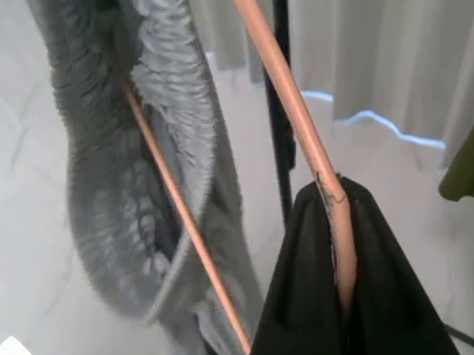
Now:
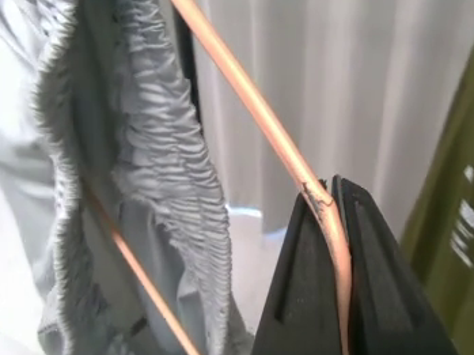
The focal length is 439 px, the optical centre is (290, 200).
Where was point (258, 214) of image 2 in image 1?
[330, 99]
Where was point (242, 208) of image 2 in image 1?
[314, 92]
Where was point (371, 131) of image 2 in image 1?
[465, 6]
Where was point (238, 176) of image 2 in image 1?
[309, 56]
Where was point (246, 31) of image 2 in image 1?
out of view
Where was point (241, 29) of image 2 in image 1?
out of view
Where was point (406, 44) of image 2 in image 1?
out of view
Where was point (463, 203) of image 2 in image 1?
out of view
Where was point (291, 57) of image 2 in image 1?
out of view
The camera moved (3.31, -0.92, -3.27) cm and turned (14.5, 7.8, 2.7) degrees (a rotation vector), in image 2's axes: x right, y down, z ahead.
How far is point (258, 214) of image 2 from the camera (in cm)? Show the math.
Same point in image 1: (330, 99)
Lens distortion: small
Corrected for the turn = (330, 99) rotated by (-14.5, -7.8, -2.7) degrees = (267, 212)
Parallax in x = 267 - 258 = 9 px, too small to triangulate
Depth ≈ 172.6 cm
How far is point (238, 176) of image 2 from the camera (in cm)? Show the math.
Same point in image 1: (309, 56)
Lens distortion: small
Corrected for the turn = (309, 56) rotated by (-14.5, -7.8, -2.7) degrees = (245, 172)
Parallax in x = 245 - 238 = 7 px, too small to triangulate
Depth ≈ 164.8 cm
